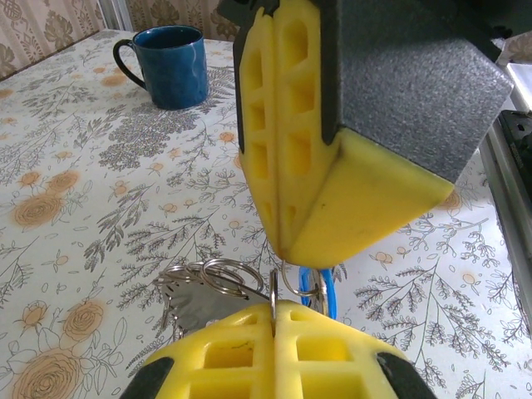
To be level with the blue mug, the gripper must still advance 13.8 inches.
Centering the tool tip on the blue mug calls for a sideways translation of 4.7 inches to the left.
